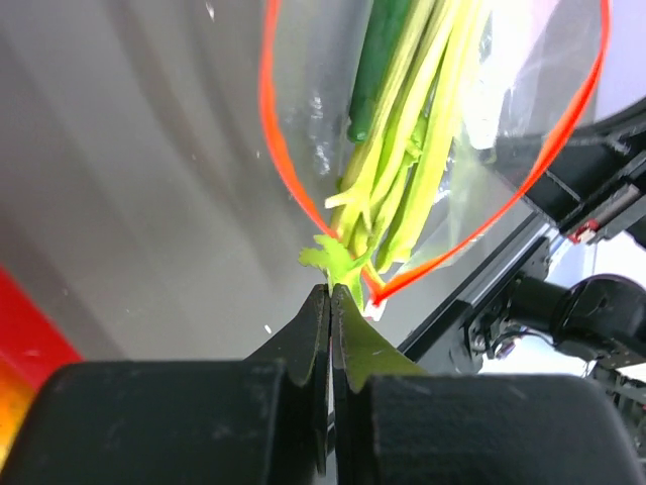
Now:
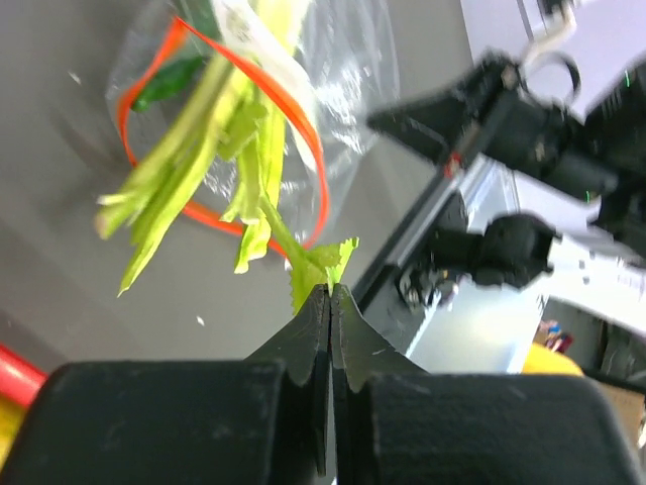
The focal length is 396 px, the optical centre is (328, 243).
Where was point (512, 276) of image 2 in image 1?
[606, 355]
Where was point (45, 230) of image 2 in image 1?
[132, 189]
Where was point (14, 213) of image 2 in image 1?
[103, 161]
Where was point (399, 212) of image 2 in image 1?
[487, 248]
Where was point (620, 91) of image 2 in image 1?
out of view
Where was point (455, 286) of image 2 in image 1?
[517, 338]
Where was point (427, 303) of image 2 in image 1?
[491, 353]
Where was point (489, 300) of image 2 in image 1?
[541, 359]
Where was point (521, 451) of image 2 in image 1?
on the gripper
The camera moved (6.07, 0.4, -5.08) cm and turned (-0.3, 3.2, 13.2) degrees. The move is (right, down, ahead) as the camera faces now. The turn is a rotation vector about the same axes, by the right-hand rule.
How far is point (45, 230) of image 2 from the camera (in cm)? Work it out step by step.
Same point in image 1: (132, 189)
Lens distortion: small
With the camera's turn undone = (132, 189) rotated by (0.3, -3.2, -13.2) degrees = (96, 235)
Shift in x = 96 - 45 = 51 px
Pixels from centre = 96 - 328 = -232 px
Depth = (focal length * move right - pixels from centre * move ahead) / shift = (396 * 6.07 - (-232) * (-5.08)) / 51 = (2403.72 - 1178.56) / 51 = 1225.16 / 51 = 24.0 cm
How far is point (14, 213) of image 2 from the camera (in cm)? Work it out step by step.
Same point in image 1: (103, 161)
Lens distortion: small
With the camera's turn undone = (103, 161) rotated by (0.3, -3.2, -13.2) degrees = (59, 214)
Shift in x = 59 - 14 = 45 px
Pixels from centre = 59 - 328 = -269 px
Depth = (focal length * move right - pixels from centre * move ahead) / shift = (396 * 6.07 - (-269) * (-5.08)) / 45 = (2403.72 - 1366.52) / 45 = 1037.2 / 45 = 23.0 cm
